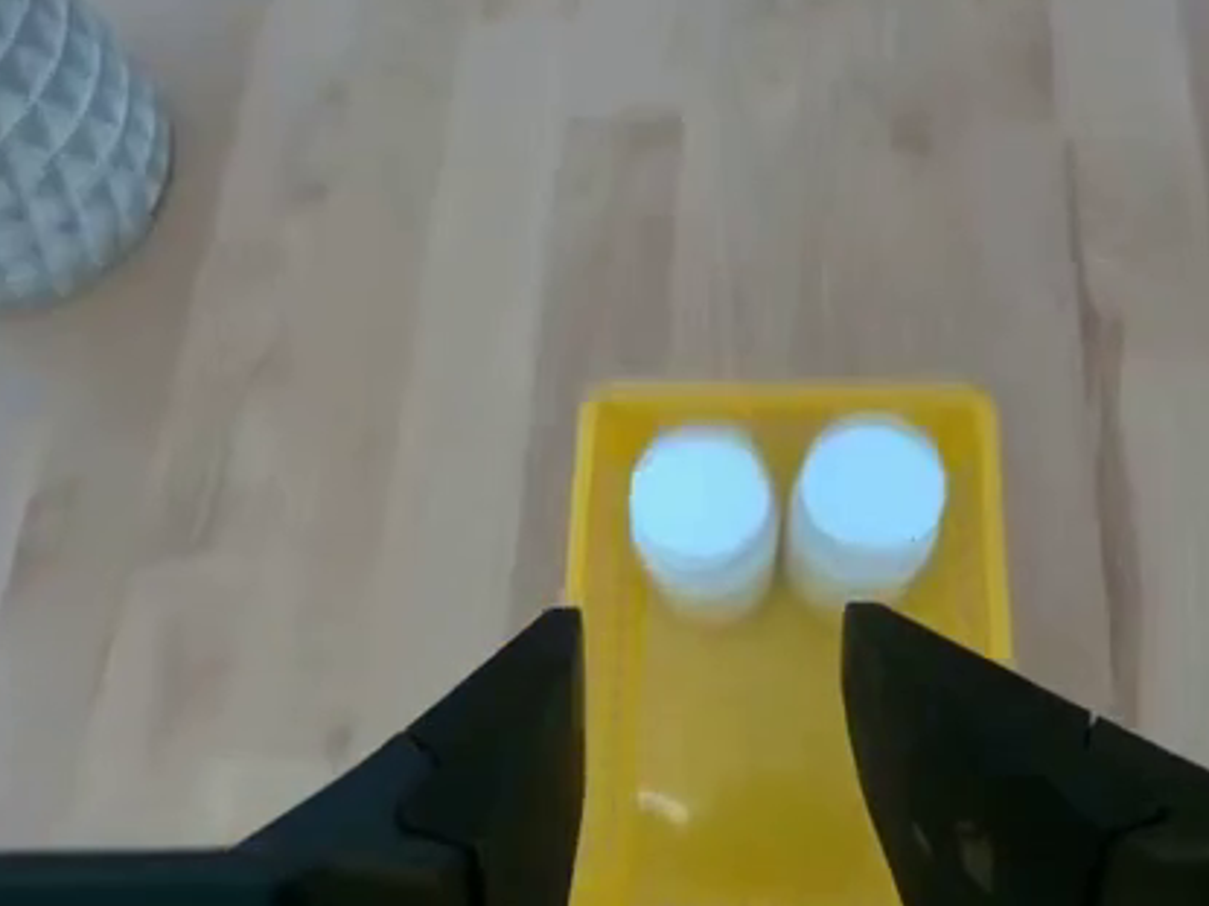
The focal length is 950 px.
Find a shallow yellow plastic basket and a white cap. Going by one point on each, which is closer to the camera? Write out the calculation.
Shallow yellow plastic basket: pixel (732, 872), depth ≈ 27.4 cm
White cap: pixel (706, 517), depth ≈ 23.5 cm
Comparison: 23.5 < 27.4
Closer: white cap
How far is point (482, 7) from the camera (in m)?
0.403
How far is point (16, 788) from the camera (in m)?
0.312
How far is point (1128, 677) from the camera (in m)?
0.278
